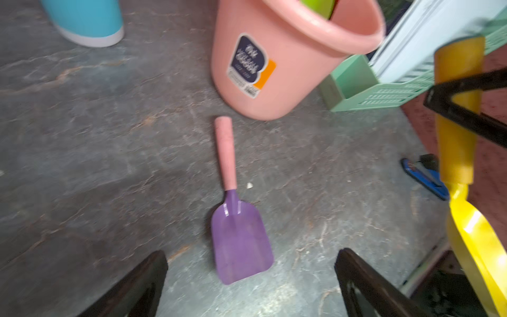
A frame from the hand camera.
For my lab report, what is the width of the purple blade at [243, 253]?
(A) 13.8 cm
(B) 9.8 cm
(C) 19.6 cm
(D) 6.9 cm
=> D
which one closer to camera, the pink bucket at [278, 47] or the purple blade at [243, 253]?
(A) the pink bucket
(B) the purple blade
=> A
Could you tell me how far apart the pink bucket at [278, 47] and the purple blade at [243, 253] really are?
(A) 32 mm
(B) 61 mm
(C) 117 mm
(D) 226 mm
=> D
